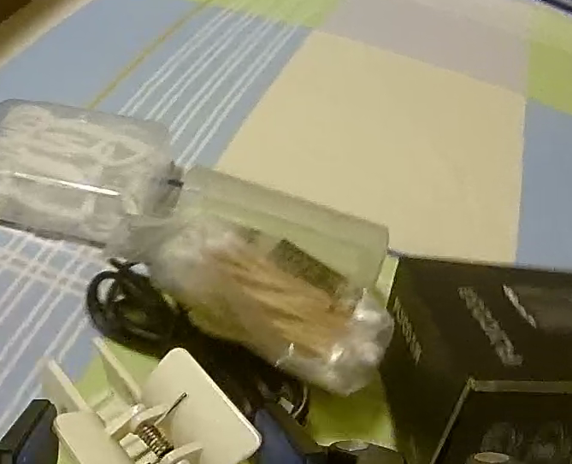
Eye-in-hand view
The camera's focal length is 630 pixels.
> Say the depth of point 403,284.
20.9 centimeters.
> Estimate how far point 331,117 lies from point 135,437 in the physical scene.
22.7 centimeters.
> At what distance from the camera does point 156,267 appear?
19.3 centimeters.
